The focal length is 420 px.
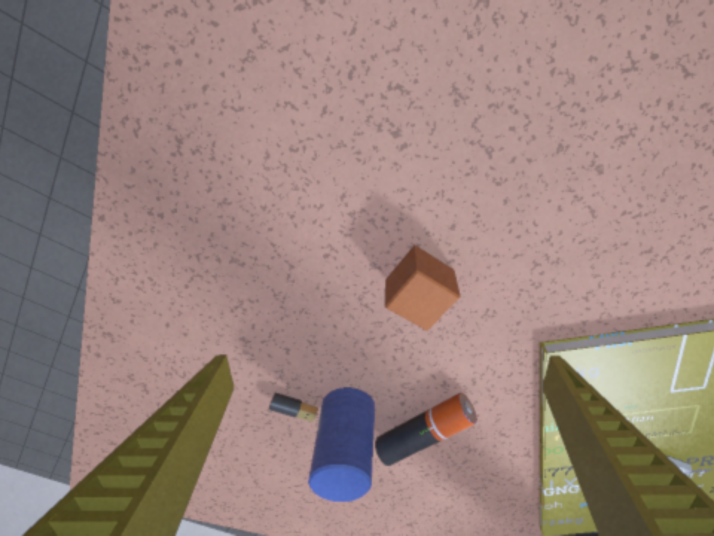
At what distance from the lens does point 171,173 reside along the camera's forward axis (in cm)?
20.4

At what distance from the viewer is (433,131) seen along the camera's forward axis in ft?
0.601

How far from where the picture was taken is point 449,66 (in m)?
0.169

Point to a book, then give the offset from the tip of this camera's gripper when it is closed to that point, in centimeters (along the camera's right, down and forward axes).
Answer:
(674, 399), offset (19.1, 5.0, 11.3)

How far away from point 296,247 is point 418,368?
0.358 feet

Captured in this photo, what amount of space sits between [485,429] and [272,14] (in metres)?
0.274

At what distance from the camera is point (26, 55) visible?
0.183m

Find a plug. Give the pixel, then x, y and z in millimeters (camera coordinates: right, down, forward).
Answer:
(292,407), at (-40, 89, 273)

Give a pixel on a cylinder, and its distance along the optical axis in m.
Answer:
(344, 445), 0.235 m

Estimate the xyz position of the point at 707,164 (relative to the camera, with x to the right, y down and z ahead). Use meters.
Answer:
(0.164, -0.048, 0.179)

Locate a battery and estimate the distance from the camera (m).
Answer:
(426, 429), 0.264 m

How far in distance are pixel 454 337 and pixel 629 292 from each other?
10.1 centimetres

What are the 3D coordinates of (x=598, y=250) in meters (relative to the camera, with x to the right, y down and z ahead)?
(0.127, -0.009, 0.207)

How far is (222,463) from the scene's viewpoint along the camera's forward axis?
0.325 m

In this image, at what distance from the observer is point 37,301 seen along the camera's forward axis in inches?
9.94

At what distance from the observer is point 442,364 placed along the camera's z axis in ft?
0.842

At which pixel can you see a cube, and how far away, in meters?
[421,288], 0.196 meters

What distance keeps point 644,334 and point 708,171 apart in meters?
0.097

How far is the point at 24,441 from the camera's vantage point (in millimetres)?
324
